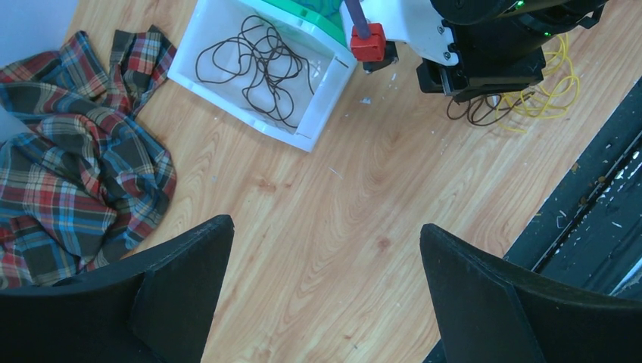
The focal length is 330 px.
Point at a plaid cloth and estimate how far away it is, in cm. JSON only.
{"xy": [88, 175], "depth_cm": 46.0}
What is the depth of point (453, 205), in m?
0.37
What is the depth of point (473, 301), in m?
0.09
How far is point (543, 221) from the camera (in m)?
0.36
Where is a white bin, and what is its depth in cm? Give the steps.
Pixel: (219, 15)
Edges: (188, 26), (335, 103)
Apparent span = sqrt((335 - 188)^2 + (103 - 26)^2) = 166 px
True span: about 18.6 cm
Depth = focal length * true span / apparent span = 330 * 18.6 / 166 = 37.0 cm
